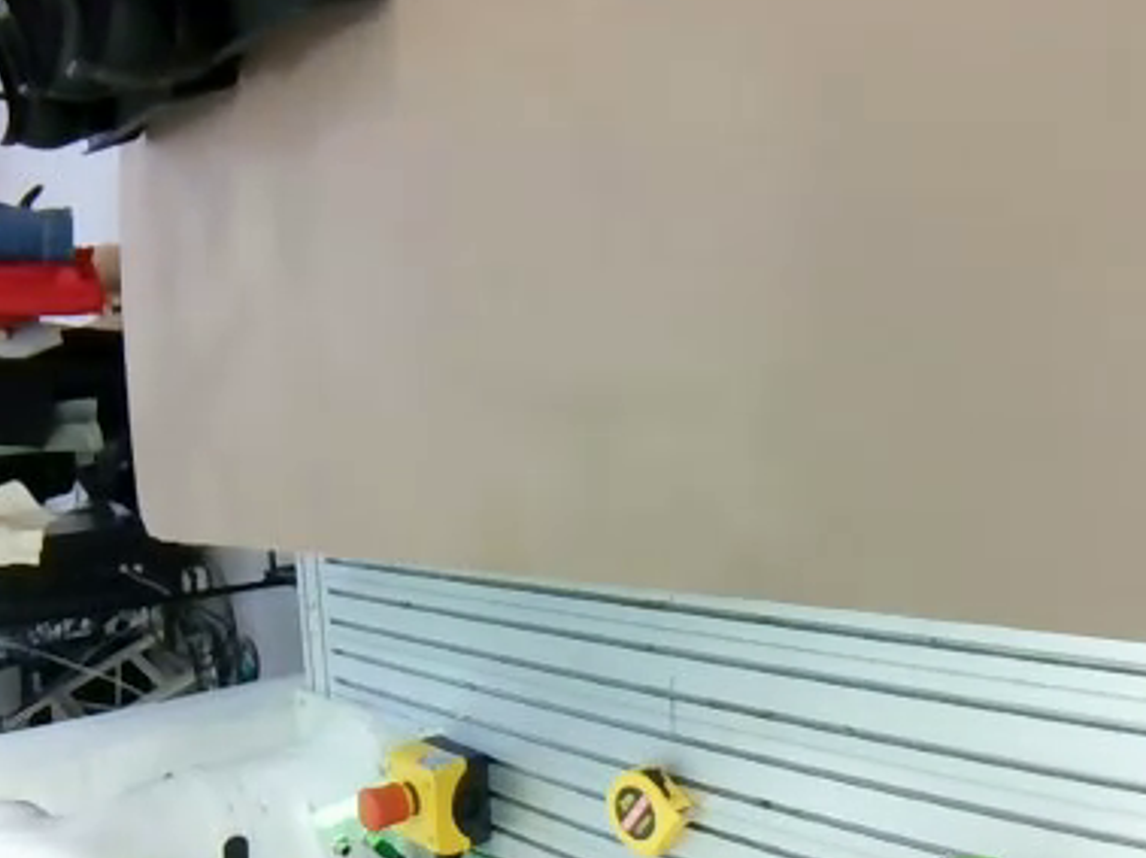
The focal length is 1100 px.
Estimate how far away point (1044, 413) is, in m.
0.39
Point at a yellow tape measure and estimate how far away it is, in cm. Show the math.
Location: (653, 807)
Endpoints: (616, 780), (674, 838)
Apparent size = √((674 − 616)² + (838 − 780)²) = 82 px
Physical size ≈ 5.8 cm
Distance = focal length × physical size ÷ apparent size = 1100 × 5.8 ÷ 82 = 77.8 cm
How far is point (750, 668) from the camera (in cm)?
69.1
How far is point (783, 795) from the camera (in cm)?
68.5
